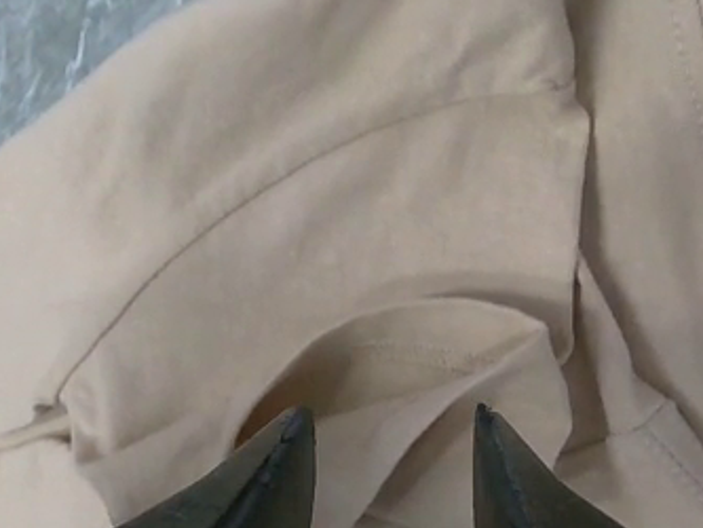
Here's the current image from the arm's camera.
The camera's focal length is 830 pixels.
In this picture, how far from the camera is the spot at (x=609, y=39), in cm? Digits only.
19.2
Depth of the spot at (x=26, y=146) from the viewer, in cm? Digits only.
29.4
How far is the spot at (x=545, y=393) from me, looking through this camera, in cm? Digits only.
19.8
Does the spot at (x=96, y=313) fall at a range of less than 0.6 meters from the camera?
Yes
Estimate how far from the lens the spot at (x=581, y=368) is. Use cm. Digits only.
20.4
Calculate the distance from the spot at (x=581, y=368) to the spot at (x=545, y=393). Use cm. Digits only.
1.3
